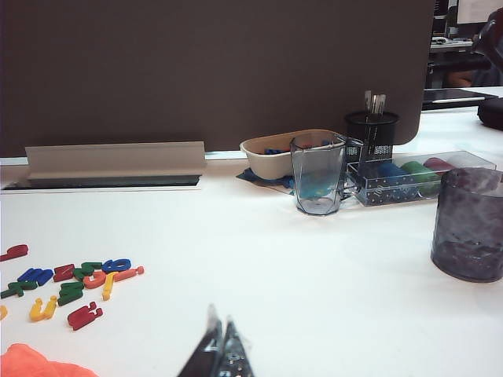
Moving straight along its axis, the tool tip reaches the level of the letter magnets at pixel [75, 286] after 8.2 in.
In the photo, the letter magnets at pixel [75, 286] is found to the left of the gripper.
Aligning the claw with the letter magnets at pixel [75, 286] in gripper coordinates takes 7.4 in to the left and 8.3 in down.
